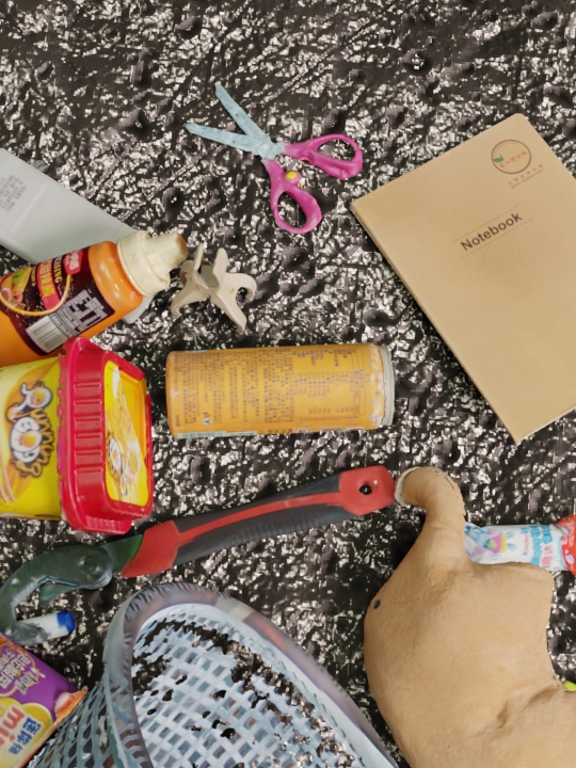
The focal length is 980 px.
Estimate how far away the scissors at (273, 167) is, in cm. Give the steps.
Opposite edges: (187, 122), (317, 226)
Actual size across the view ~ 11.9 cm
Apparent size = sqrt((317 - 187)**2 + (226 - 122)**2) = 166 px
Depth = focal length * actual size / apparent size = 980 * 11.9 / 166 = 70.3 cm
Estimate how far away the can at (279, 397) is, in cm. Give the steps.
Opposite edges: (166, 395), (394, 385)
Actual size across the view ~ 15.1 cm
Apparent size = sqrt((394 - 166)**2 + (395 - 385)**2) = 228 px
Depth = focal length * actual size / apparent size = 980 * 15.1 / 228 = 64.9 cm
